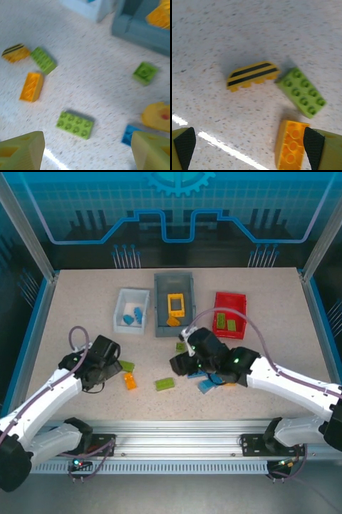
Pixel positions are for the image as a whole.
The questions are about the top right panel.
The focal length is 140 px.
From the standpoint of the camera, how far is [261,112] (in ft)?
0.619

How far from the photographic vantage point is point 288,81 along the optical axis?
0.570 ft

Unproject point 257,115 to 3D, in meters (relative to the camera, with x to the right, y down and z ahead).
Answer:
(0.001, 0.042, 0.188)

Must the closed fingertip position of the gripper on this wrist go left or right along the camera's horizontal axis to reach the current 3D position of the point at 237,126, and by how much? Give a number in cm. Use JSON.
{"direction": "left", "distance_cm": 2.1}

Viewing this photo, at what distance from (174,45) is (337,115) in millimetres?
245

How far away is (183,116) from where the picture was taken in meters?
0.170

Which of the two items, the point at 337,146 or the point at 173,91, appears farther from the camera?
the point at 173,91

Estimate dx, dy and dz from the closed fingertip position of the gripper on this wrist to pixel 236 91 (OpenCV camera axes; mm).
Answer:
(-22, -25, 89)

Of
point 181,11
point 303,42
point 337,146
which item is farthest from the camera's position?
point 303,42

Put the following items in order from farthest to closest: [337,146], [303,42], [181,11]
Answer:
[303,42]
[181,11]
[337,146]

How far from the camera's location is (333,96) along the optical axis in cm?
20.8

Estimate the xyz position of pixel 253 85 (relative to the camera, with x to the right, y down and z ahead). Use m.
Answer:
(-0.004, 0.001, 0.186)

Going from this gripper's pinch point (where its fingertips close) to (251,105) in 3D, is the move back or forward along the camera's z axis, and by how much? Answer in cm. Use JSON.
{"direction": "forward", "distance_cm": 9.3}

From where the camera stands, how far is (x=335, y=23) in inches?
8.07

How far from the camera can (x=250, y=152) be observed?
0.187m

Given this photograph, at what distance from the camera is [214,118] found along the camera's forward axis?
0.177 meters

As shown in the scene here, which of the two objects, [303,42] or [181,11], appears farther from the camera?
[303,42]

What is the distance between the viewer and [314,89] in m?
0.181

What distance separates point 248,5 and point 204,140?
0.187m

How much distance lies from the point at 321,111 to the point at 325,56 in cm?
7.9

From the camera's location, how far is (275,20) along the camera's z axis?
18.8 cm

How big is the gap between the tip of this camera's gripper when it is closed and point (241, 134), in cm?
9.8

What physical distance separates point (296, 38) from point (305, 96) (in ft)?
0.269

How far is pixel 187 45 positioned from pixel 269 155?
18.4 cm

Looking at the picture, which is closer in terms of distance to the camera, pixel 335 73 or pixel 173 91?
pixel 173 91

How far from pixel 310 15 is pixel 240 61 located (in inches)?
4.69

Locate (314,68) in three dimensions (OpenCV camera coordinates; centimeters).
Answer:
(8.2, -2.3, 20.1)
